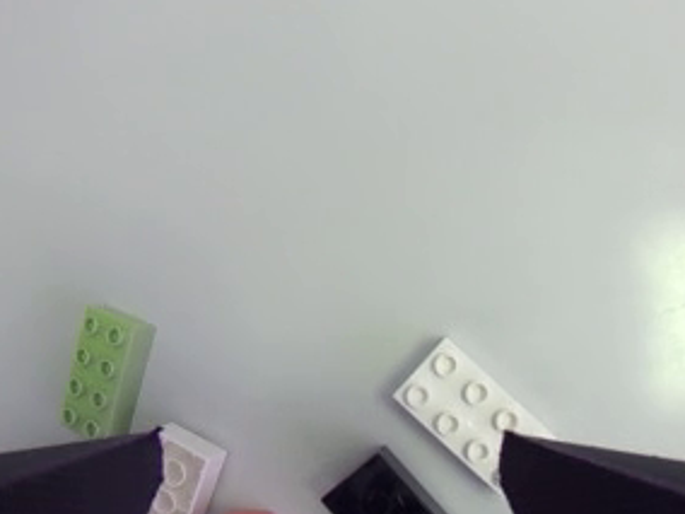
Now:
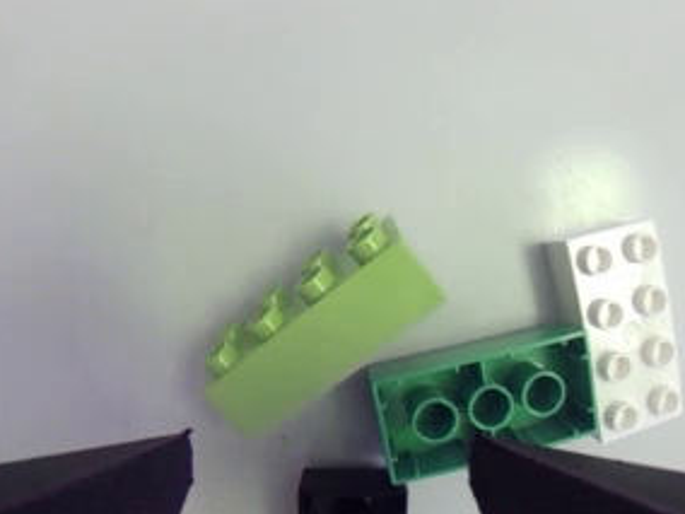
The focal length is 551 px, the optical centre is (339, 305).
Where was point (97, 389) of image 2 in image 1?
[244, 419]
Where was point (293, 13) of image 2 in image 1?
[388, 143]
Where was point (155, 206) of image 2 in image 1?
[292, 286]
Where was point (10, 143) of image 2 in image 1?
[178, 235]
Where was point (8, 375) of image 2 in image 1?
[172, 408]
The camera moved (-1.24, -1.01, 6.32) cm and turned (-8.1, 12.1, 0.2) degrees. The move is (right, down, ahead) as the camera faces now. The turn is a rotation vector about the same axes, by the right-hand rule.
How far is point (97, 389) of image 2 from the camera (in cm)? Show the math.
In image 1: (244, 419)
Lens distortion: too large to triangulate
Depth by eye ~ 17.1 cm
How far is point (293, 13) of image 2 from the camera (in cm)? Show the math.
In image 1: (388, 143)
Lens distortion: too large to triangulate
Depth by eye ~ 16.0 cm
